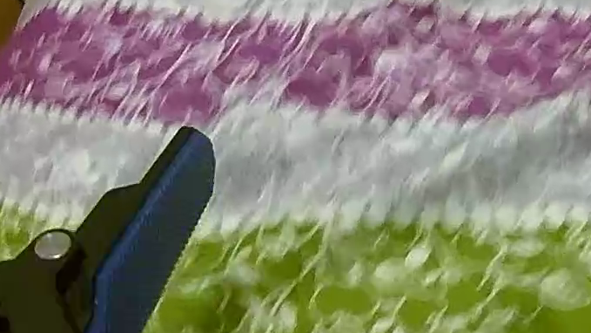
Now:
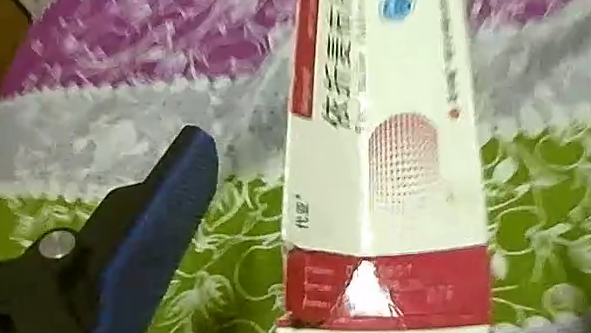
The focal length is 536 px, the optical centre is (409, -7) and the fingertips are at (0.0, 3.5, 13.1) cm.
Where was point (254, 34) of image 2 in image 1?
[212, 88]
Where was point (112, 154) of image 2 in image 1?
[66, 178]
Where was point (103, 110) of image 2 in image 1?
[63, 134]
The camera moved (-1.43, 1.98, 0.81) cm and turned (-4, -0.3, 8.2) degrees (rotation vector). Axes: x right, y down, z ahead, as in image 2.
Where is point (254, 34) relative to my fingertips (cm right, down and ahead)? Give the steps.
Same point in image 1: (212, 88)
Lens distortion: too large to triangulate
Estimated depth ~ 19.9 cm
Right of the camera ~ -6.0 cm
Down from the camera ~ 1.6 cm
Offset = (right, down, depth) - fingertips = (-6.0, 1.6, 19.9) - (0.0, 3.5, 13.1) = (-6.0, -1.9, 6.8) cm
Between the fingers? no
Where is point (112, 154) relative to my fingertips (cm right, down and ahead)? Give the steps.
Same point in image 1: (66, 178)
Lens distortion: too large to triangulate
Estimated depth ~ 16.4 cm
Right of the camera ~ -10.6 cm
Down from the camera ~ 5.8 cm
Offset = (right, down, depth) - fingertips = (-10.6, 5.8, 16.4) - (0.0, 3.5, 13.1) = (-10.6, 2.3, 3.3) cm
Between the fingers? no
